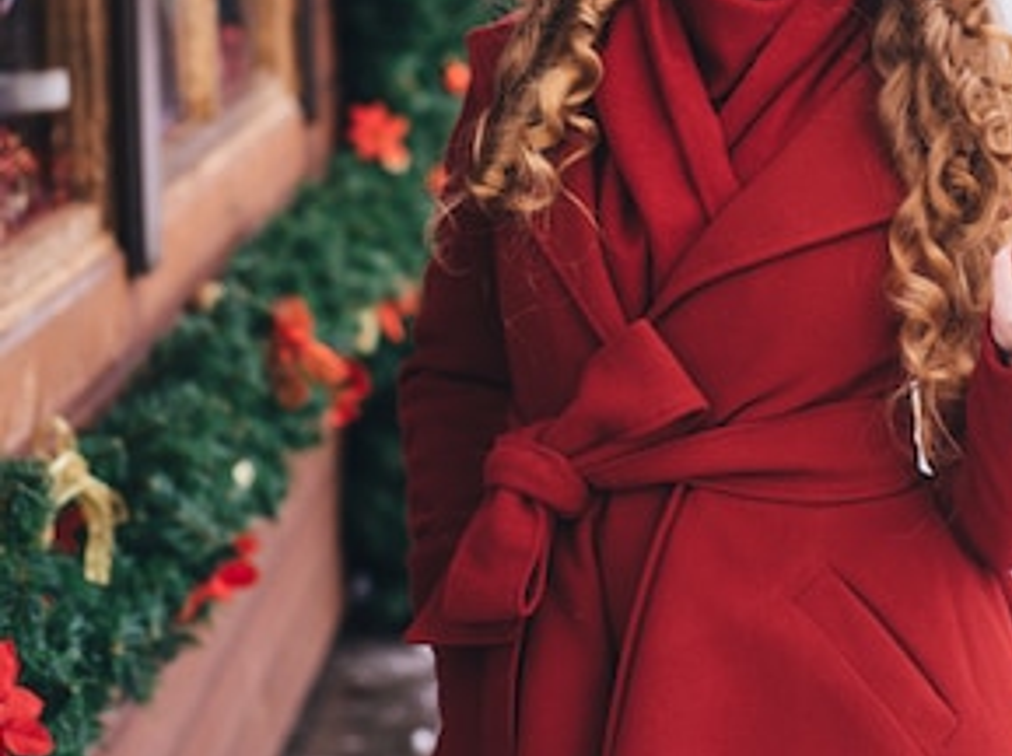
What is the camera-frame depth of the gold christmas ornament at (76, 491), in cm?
305.7
